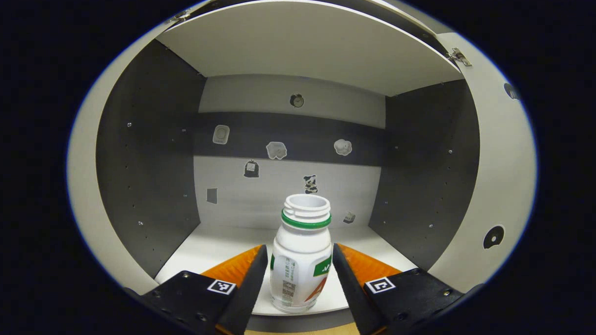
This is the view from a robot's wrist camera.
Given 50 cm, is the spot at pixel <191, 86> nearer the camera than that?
Yep.
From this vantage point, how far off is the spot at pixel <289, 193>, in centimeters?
About 36.6 cm.
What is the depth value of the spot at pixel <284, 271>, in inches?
About 3.9 in.
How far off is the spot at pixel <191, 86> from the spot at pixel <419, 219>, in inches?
About 22.9 in.
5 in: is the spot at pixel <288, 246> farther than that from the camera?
Nope.
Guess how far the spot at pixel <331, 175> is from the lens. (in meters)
About 0.371 m.
